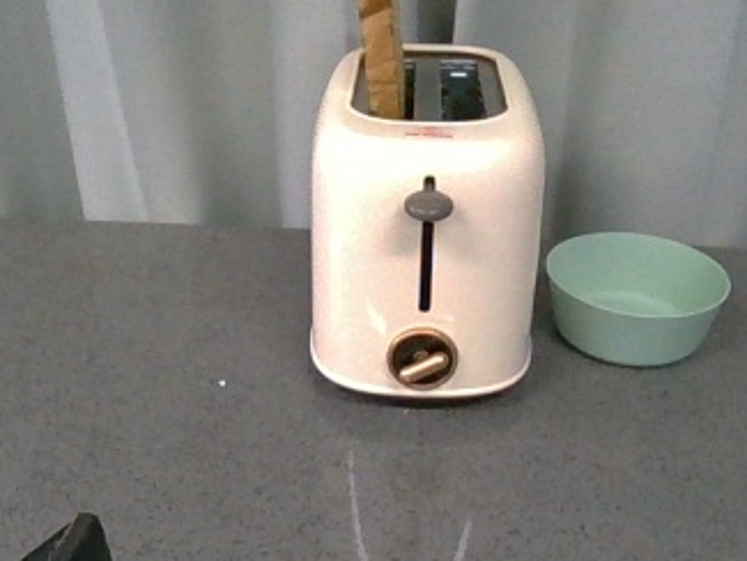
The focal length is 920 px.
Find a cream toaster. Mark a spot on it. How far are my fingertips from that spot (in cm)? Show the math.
Where the fingertips would meet: pixel (466, 553), depth ≈ 10.2 cm
Cream toaster: pixel (428, 198), depth ≈ 45.5 cm
Forward = object depth - fingertip depth = 45.5 - 10.2 = 35.3 cm
Right of the fingertips ≈ 1.2 cm
Down from the fingertips ≈ -10.1 cm
Total distance = sqrt(forward^2 + right^2 + down^2) = sqrt(35.3^2 + 1.2^2 + (-10.1)^2) = 36.7 cm
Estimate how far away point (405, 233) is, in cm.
48.0
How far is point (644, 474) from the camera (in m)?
0.501
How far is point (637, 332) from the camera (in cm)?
56.9
